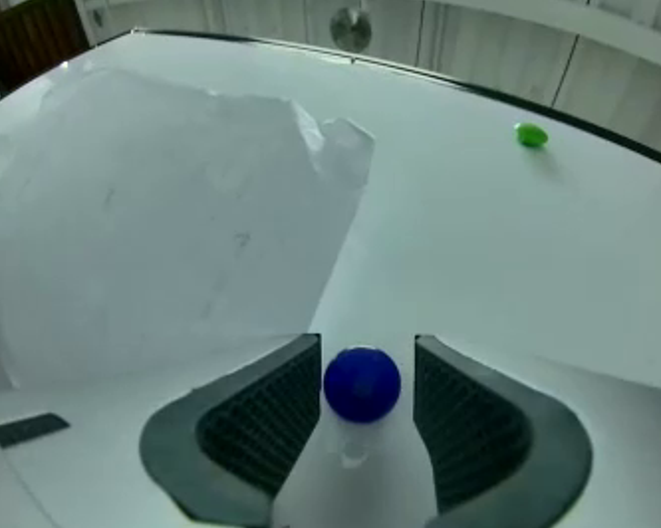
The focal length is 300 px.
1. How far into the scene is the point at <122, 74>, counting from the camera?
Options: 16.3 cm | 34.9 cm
34.9 cm
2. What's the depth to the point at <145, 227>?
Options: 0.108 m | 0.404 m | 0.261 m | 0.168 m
0.168 m
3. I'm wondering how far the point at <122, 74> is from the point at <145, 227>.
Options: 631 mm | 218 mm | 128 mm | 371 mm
371 mm
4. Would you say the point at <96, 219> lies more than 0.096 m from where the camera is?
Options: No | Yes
Yes
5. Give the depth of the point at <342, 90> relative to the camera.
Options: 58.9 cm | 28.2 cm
28.2 cm
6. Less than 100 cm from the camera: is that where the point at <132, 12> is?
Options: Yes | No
No
